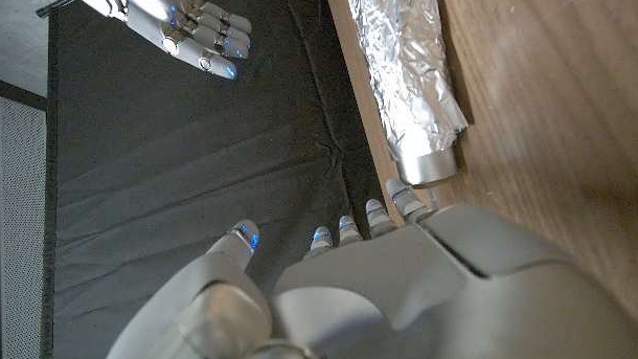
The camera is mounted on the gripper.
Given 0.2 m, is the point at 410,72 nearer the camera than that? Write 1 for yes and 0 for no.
1

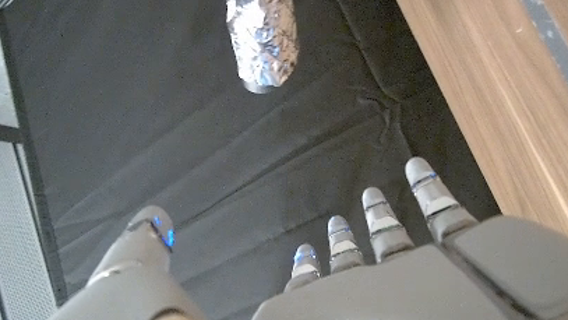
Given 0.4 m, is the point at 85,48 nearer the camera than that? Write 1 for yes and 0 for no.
0

